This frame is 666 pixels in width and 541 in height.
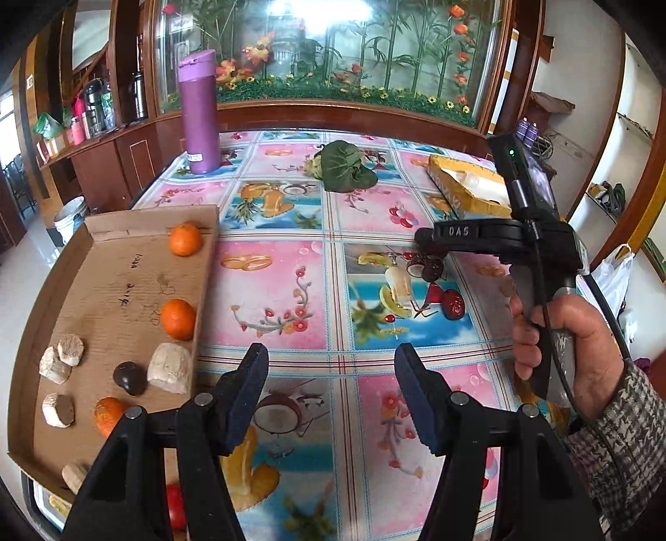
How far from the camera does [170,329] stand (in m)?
0.16

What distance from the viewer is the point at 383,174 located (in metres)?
0.42

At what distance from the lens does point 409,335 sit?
211 millimetres

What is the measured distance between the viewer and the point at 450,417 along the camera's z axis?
6.8cm

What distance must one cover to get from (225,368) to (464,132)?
1.50m

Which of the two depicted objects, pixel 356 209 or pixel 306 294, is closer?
pixel 306 294

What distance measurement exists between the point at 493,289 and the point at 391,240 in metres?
0.14

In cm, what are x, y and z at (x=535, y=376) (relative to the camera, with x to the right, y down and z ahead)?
(15.9, 7.5, 14.1)

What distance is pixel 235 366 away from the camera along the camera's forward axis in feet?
0.58

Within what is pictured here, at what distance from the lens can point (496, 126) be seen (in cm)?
117.4

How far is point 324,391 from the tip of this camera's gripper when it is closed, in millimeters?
63

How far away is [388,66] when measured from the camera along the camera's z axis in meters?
0.93

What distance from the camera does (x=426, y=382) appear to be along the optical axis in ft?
0.28

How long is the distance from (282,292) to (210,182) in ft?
0.84

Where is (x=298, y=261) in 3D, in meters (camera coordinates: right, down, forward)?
(-0.033, -0.019, 0.256)

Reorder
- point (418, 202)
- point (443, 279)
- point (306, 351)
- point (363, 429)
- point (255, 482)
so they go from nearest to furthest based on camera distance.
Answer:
point (255, 482) → point (363, 429) → point (306, 351) → point (443, 279) → point (418, 202)

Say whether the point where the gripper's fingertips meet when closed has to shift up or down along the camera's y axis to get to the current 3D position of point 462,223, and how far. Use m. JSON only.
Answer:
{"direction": "up", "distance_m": 0.078}

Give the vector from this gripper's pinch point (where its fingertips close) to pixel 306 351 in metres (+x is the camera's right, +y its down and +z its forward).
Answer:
(-0.019, 0.021, 0.063)

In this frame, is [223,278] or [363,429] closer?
[363,429]

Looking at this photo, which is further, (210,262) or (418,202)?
(418,202)

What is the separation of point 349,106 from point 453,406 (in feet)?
4.16

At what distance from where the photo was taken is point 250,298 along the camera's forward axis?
0.22 meters

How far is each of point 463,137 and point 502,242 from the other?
1.38 m

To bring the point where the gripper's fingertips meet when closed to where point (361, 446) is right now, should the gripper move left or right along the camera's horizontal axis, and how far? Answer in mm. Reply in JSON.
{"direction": "right", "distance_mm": 20}

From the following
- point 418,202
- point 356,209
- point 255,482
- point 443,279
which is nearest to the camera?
point 255,482

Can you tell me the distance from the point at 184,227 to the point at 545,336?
33.9 cm

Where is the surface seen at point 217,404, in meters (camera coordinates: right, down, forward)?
(-0.038, 0.041, 0.072)
